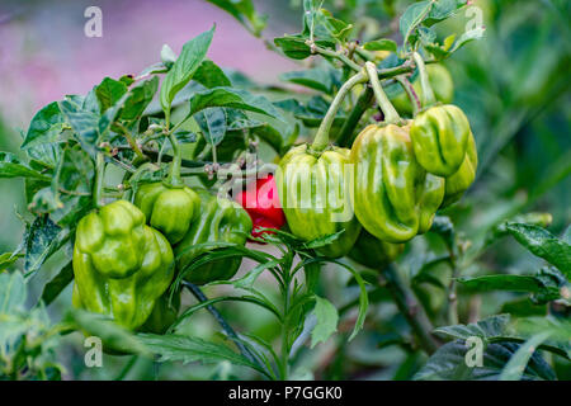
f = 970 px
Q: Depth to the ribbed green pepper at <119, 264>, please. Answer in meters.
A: 0.351 meters
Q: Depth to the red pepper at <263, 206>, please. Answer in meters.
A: 0.397 meters
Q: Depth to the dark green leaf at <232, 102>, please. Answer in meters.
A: 0.374 meters
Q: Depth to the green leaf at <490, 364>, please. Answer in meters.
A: 0.409 meters
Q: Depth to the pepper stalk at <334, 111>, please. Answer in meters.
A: 0.378 meters
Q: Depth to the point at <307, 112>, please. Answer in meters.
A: 0.445 meters
